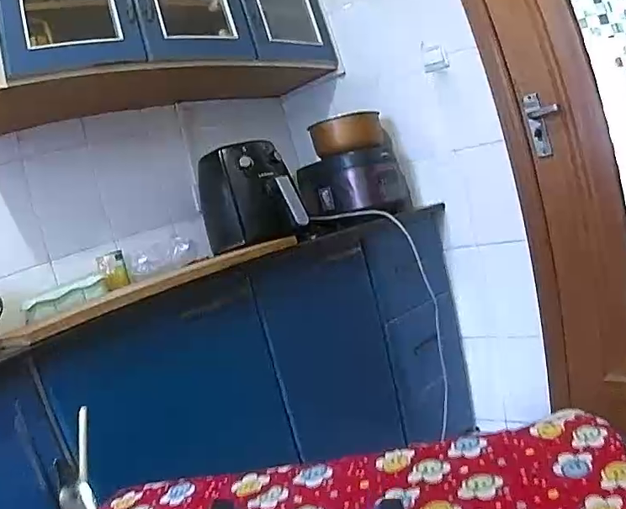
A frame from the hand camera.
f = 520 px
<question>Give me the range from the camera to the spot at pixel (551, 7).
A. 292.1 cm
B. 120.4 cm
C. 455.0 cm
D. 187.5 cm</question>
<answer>B.</answer>
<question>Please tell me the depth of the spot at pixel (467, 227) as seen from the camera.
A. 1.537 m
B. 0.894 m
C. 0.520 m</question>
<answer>A.</answer>
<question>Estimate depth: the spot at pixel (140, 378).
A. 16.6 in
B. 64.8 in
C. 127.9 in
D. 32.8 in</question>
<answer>D.</answer>
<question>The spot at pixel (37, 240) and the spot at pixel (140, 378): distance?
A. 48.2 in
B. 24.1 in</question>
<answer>B.</answer>
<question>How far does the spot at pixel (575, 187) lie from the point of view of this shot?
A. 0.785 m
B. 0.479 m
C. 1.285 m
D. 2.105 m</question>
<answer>C.</answer>
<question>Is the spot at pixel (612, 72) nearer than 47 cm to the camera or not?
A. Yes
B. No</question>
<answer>B.</answer>
